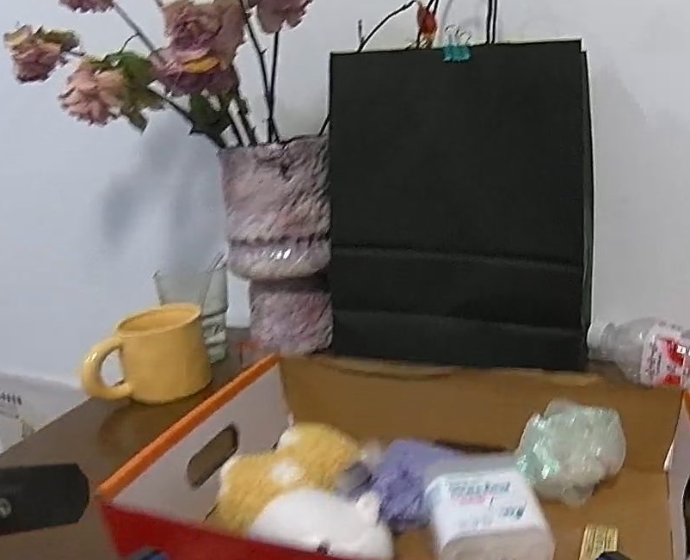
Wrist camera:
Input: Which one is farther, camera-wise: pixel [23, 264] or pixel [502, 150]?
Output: Pixel [23, 264].
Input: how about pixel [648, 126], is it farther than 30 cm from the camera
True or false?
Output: True.
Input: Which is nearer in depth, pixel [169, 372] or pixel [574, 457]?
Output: Pixel [574, 457].
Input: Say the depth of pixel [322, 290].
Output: Approximately 73.3 cm.
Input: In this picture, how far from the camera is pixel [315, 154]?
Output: Approximately 68.2 cm.
